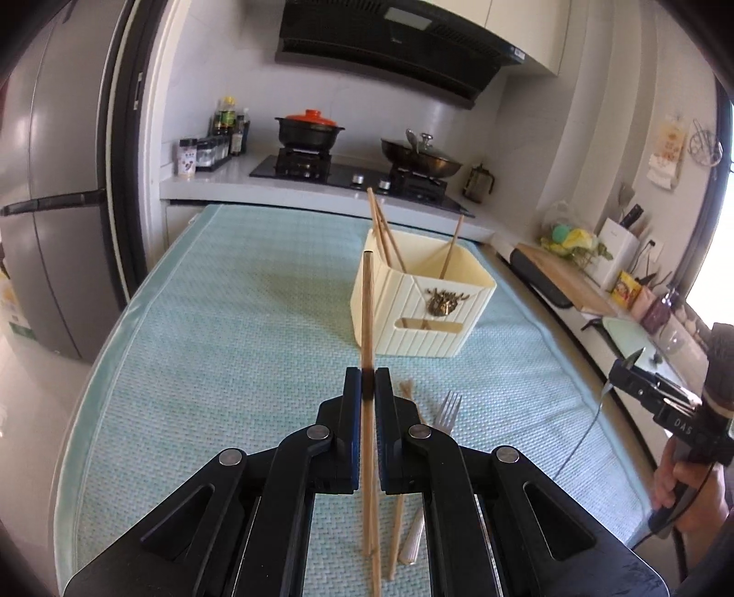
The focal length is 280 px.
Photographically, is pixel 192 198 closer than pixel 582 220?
Yes

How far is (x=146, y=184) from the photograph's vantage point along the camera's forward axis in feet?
1.666

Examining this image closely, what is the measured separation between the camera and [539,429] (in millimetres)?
313

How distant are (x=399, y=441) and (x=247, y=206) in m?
0.730

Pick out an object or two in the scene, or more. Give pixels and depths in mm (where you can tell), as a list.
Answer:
- wok (420, 158): 833 mm
- fridge (55, 206)
- cream utensil holder (422, 302): 319 mm
- fork (447, 411): 310 mm
- red-lidded pot (310, 130): 773 mm
- teal woven mat (230, 330): 333 mm

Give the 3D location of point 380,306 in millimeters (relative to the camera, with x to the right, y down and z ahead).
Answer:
(18, 2, 322)

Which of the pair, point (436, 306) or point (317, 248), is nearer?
point (436, 306)

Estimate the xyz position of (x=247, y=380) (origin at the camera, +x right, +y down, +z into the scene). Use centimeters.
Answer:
(-12.9, 8.3, 28.5)

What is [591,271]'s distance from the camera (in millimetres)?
816

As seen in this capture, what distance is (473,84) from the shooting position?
0.864 meters

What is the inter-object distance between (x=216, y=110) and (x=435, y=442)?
48.55 inches

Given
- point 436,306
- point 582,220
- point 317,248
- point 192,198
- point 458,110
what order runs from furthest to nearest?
point 458,110
point 582,220
point 192,198
point 317,248
point 436,306

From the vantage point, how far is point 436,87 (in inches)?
35.74

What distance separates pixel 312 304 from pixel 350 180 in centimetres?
59.5

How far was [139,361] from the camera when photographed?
249 mm

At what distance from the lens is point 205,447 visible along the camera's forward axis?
0.684 ft

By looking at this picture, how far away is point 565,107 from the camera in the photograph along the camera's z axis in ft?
2.179

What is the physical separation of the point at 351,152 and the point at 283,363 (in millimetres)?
1108
